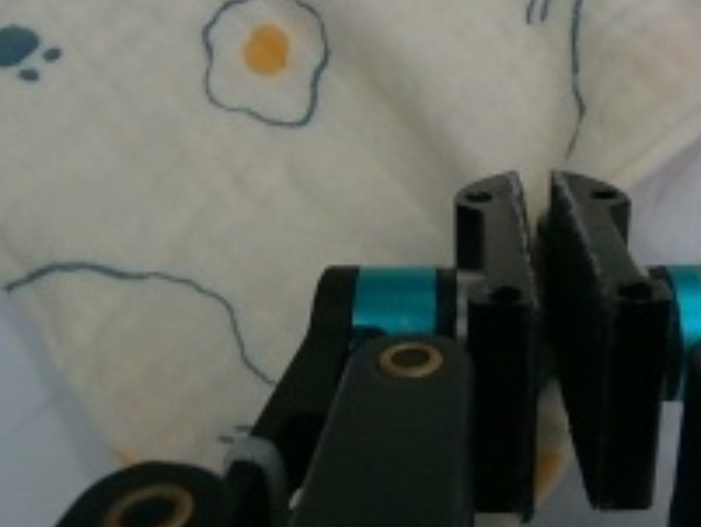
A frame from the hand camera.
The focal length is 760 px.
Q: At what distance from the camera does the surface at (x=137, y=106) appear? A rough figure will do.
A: 14 cm
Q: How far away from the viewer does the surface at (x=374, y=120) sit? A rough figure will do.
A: 13 cm
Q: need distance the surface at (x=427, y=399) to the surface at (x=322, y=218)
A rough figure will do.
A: 6 cm
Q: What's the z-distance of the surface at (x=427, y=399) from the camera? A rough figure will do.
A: 6 cm
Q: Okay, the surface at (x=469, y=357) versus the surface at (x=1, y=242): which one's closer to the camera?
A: the surface at (x=469, y=357)
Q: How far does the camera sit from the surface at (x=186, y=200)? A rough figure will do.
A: 13 cm
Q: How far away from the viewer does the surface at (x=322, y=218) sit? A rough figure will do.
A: 12 cm
